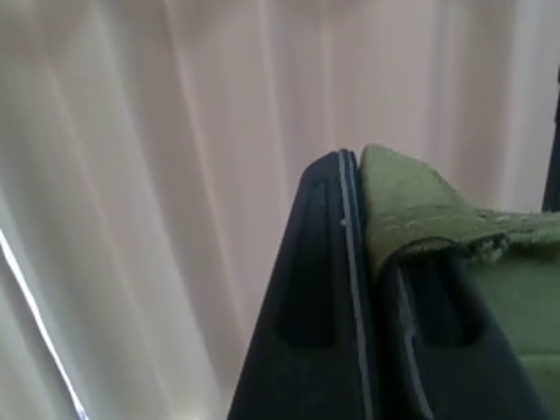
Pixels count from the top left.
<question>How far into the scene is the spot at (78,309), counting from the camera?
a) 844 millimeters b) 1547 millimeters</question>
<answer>a) 844 millimeters</answer>
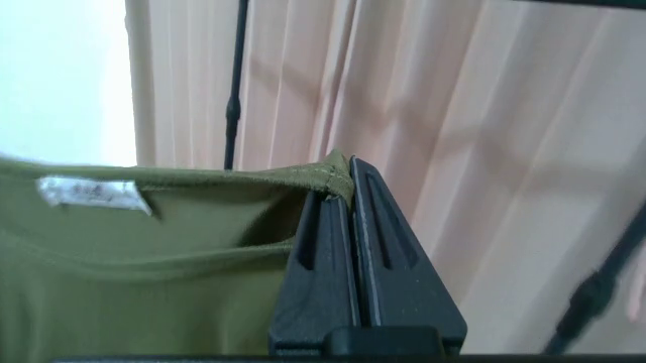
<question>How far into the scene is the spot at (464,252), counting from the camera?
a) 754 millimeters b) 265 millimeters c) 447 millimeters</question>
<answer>a) 754 millimeters</answer>
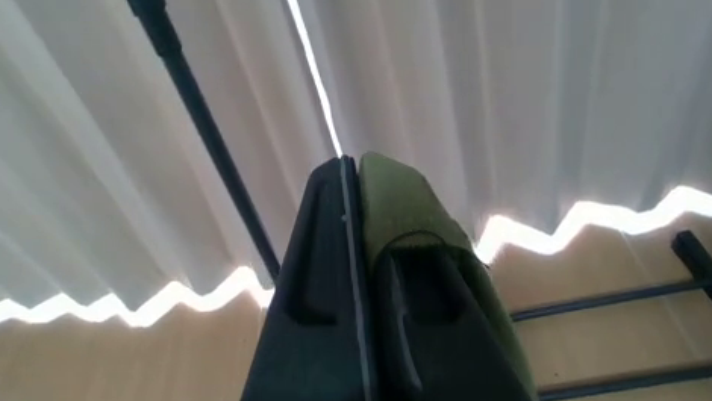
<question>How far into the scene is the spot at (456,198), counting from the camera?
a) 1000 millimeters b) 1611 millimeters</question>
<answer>a) 1000 millimeters</answer>
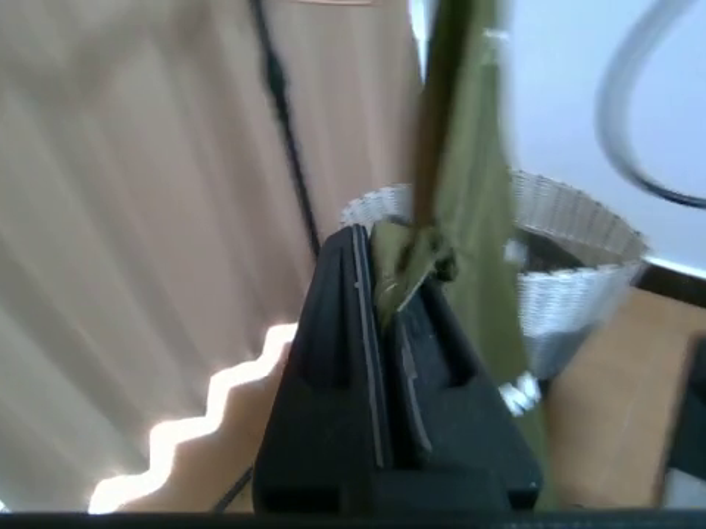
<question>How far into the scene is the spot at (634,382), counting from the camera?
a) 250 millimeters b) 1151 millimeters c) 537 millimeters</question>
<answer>b) 1151 millimeters</answer>
